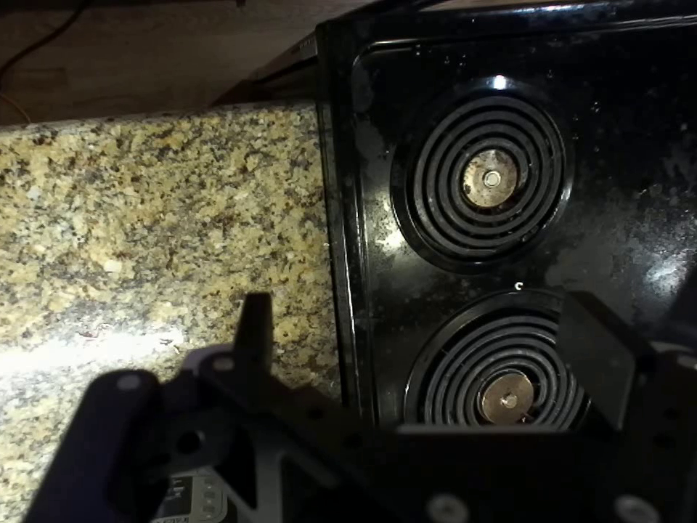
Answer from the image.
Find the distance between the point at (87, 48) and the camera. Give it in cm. The point at (87, 48) sits about 142.7 centimetres away.
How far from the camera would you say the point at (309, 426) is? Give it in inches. The camera is 3.5 inches from the point at (309, 426).
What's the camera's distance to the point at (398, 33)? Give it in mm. Roughly 448 millimetres from the viewpoint.
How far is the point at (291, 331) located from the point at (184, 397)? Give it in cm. Around 45.9 centimetres.
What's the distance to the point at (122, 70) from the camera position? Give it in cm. It's about 145.9 centimetres away.
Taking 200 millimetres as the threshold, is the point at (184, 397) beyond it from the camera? No
